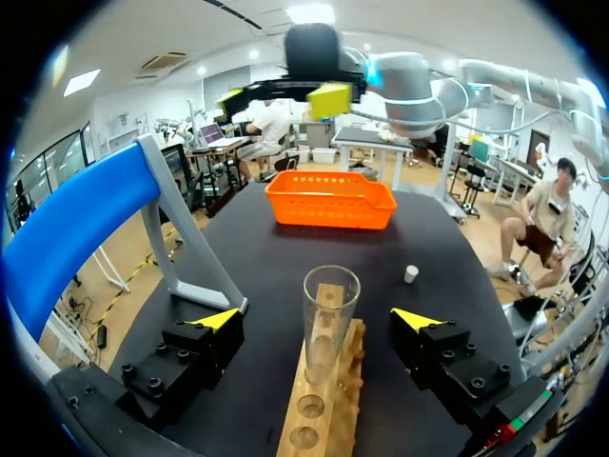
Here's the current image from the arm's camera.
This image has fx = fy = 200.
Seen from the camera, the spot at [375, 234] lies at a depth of 0.44 m.
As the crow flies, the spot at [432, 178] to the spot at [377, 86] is 3.55 m.
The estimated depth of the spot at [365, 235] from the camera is 0.44 m.
